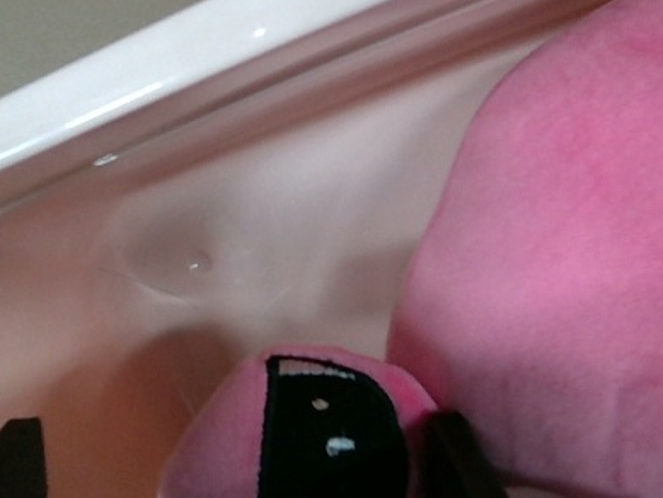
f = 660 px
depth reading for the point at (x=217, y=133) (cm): 23.8
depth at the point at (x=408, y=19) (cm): 11.0
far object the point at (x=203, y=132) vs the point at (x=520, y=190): point at (x=203, y=132)
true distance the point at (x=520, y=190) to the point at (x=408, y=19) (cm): 5.7
